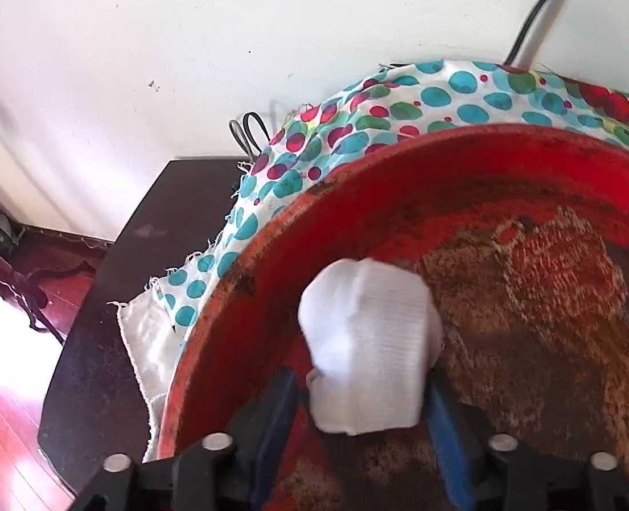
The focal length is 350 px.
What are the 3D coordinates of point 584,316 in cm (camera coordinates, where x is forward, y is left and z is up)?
(12.9, -12.9, -2.7)

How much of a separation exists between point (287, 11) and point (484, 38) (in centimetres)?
18.9

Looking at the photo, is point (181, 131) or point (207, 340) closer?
point (207, 340)

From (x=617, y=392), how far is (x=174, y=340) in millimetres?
371

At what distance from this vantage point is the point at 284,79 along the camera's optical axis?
36.1 cm

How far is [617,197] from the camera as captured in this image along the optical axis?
0.15 metres

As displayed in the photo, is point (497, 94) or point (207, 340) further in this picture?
point (497, 94)

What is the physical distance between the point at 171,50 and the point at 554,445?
1.680 ft

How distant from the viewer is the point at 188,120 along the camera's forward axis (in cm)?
46.3

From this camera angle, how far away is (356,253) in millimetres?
168

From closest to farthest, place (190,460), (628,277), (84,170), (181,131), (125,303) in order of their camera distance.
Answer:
1. (190,460)
2. (628,277)
3. (125,303)
4. (181,131)
5. (84,170)

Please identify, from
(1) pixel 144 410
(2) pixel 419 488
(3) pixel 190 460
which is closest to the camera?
(3) pixel 190 460

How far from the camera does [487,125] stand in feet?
0.52

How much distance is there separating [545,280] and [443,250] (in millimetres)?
55

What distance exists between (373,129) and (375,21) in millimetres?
142

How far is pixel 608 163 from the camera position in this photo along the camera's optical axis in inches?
5.57

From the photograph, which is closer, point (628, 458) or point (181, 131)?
point (628, 458)

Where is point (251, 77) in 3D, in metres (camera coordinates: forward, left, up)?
(0.371, 0.079, 0.210)

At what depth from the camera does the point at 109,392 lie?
324mm

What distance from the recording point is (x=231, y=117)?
0.43m

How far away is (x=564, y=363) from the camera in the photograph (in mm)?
120

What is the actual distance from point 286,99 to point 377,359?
36.0cm

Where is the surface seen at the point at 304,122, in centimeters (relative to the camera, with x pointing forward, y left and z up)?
(31.2, 1.1, 12.5)
